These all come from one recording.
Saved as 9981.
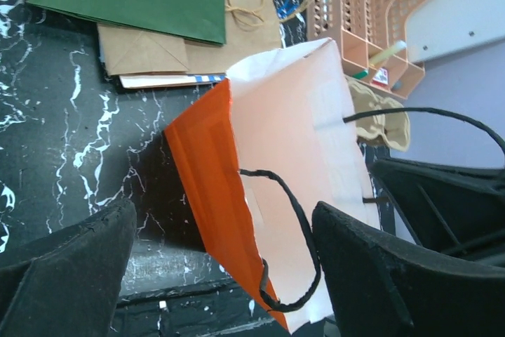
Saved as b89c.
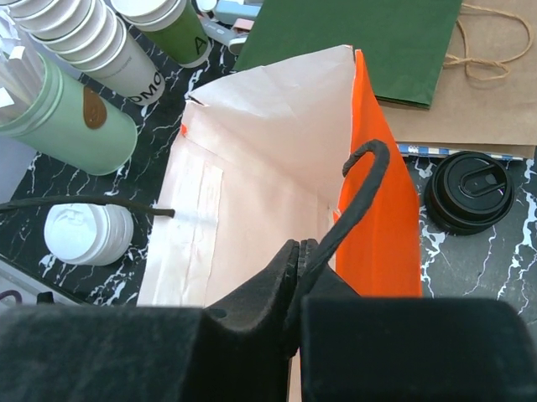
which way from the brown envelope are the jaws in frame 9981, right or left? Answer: Right
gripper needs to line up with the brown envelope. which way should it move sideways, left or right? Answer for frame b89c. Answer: Right
